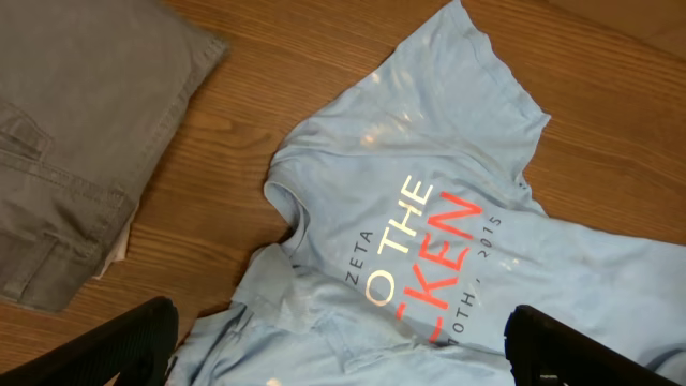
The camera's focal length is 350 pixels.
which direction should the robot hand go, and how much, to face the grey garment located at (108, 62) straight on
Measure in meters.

0.181 metres to the left; 0.046 metres up

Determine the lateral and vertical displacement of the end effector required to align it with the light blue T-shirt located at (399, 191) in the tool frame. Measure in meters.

0.060 metres to the right; 0.093 metres down

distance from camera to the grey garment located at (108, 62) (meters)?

0.264 metres

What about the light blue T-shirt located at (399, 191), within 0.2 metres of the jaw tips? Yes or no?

No

